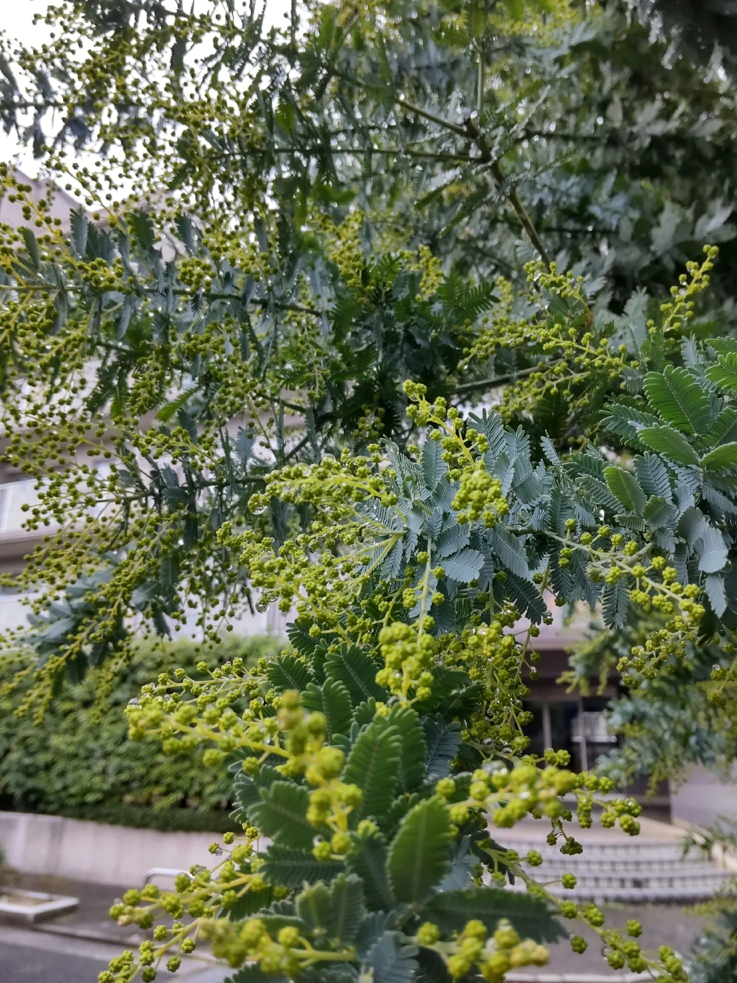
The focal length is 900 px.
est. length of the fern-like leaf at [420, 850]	2.1 cm
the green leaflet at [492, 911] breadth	0.8 cm
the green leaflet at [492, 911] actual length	2.6 cm
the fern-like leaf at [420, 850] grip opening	1.1 cm
